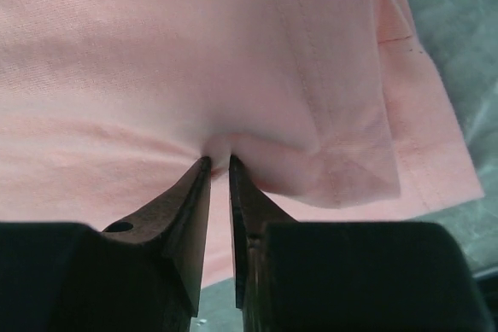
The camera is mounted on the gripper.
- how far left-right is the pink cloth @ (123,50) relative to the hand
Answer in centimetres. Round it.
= left 3
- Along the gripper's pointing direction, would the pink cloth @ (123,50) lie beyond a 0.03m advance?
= No
